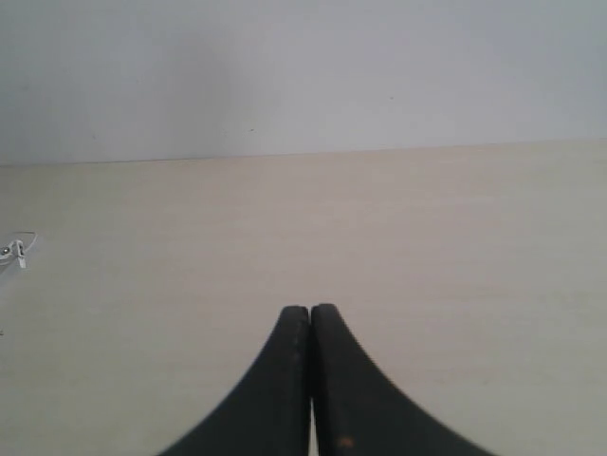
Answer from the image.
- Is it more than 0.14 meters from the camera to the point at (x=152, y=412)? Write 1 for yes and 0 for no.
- 1
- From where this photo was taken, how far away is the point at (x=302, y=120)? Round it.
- 0.68 meters.
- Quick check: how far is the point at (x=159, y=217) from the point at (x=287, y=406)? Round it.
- roughly 0.52 meters
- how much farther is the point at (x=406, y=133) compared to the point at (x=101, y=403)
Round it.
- I'd say 0.35 meters.
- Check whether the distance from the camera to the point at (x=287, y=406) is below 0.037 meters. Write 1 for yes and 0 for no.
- 0
